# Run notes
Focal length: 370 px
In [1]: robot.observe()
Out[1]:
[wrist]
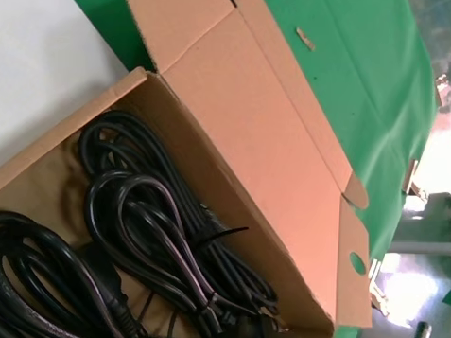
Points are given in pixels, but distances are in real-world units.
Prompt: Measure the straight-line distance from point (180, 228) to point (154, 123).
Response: Roughly 2.6 inches.

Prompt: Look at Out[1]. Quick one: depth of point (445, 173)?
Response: Roughly 118.7 inches.

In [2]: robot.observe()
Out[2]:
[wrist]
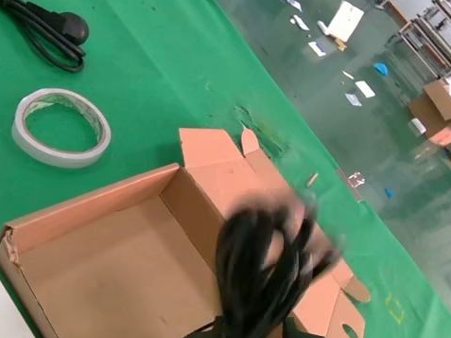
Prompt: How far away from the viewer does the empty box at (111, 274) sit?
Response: Roughly 12.8 inches.

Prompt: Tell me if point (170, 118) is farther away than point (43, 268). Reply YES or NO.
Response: YES.

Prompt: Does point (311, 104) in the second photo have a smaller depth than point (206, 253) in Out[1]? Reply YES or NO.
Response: NO.

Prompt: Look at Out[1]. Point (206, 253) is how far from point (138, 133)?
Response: Roughly 3.5 inches.

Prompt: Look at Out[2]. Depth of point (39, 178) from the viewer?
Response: Roughly 13.4 inches.

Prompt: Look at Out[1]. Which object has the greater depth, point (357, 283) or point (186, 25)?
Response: Point (357, 283).

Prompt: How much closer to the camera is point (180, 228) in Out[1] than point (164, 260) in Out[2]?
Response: 5.7 inches.

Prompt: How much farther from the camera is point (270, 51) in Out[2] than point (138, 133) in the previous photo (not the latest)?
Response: 96.9 inches.

